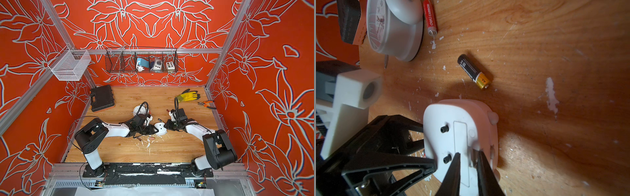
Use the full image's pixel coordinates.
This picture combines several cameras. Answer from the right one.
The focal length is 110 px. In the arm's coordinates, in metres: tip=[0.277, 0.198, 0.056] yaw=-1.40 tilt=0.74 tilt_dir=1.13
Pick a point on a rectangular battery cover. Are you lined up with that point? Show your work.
Rectangular battery cover: at (460, 135)
Going straight down, the gripper lands at: (472, 156)
Gap right in the picture ~ -0.013 m
Gap up in the picture ~ 0.015 m
Picture right, in the arm's axes = (cos(yaw), sin(yaw)) = (cos(-1.40), sin(-1.40)) = (0.170, -0.985)
Picture up, in the arm's axes = (-sin(yaw), cos(yaw)) = (0.985, 0.170)
Move = gap right * picture right + gap up * picture up = -0.013 * (0.170, -0.985) + 0.015 * (0.985, 0.170) = (0.013, 0.015) m
Goal = tip + move = (0.277, 0.198) + (0.013, 0.015) = (0.290, 0.213) m
Length of the move = sqrt(0.013**2 + 0.015**2) = 0.01985 m
Lined up (within 0.02 m)? 0.01985 < 0.02, so yes
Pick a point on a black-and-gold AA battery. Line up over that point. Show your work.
Black-and-gold AA battery: at (474, 72)
Going straight down, the gripper lands at: (472, 156)
Gap right in the picture ~ -0.017 m
Gap up in the picture ~ 0.074 m
Picture right, in the arm's axes = (cos(yaw), sin(yaw)) = (cos(-1.40), sin(-1.40)) = (0.170, -0.985)
Picture up, in the arm's axes = (-sin(yaw), cos(yaw)) = (0.985, 0.170)
Move = gap right * picture right + gap up * picture up = -0.017 * (0.170, -0.985) + 0.074 * (0.985, 0.170) = (0.070, 0.029) m
Goal = tip + move = (0.277, 0.198) + (0.070, 0.029) = (0.347, 0.227) m
Length of the move = sqrt(0.070**2 + 0.029**2) = 0.076 m
Lined up already (within 0.02 m)? 0.076 >= 0.02, so no
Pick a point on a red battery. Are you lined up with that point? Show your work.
Red battery: at (430, 17)
Going straight down, the gripper lands at: (472, 156)
Gap right in the picture ~ -0.097 m
Gap up in the picture ~ 0.157 m
Picture right, in the arm's axes = (cos(yaw), sin(yaw)) = (cos(-1.40), sin(-1.40)) = (0.170, -0.985)
Picture up, in the arm's axes = (-sin(yaw), cos(yaw)) = (0.985, 0.170)
Move = gap right * picture right + gap up * picture up = -0.097 * (0.170, -0.985) + 0.157 * (0.985, 0.170) = (0.138, 0.122) m
Goal = tip + move = (0.277, 0.198) + (0.138, 0.122) = (0.415, 0.320) m
Length of the move = sqrt(0.138**2 + 0.122**2) = 0.184 m
Lined up (within 0.02 m)? 0.184 >= 0.02, so no
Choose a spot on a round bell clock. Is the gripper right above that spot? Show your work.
Round bell clock: at (393, 28)
Going straight down, the gripper lands at: (472, 156)
Gap right in the picture ~ -0.141 m
Gap up in the picture ~ 0.139 m
Picture right, in the arm's axes = (cos(yaw), sin(yaw)) = (cos(-1.40), sin(-1.40)) = (0.170, -0.985)
Picture up, in the arm's axes = (-sin(yaw), cos(yaw)) = (0.985, 0.170)
Move = gap right * picture right + gap up * picture up = -0.141 * (0.170, -0.985) + 0.139 * (0.985, 0.170) = (0.113, 0.163) m
Goal = tip + move = (0.277, 0.198) + (0.113, 0.163) = (0.390, 0.361) m
Length of the move = sqrt(0.113**2 + 0.163**2) = 0.198 m
Lined up (within 0.02 m)? 0.198 >= 0.02, so no
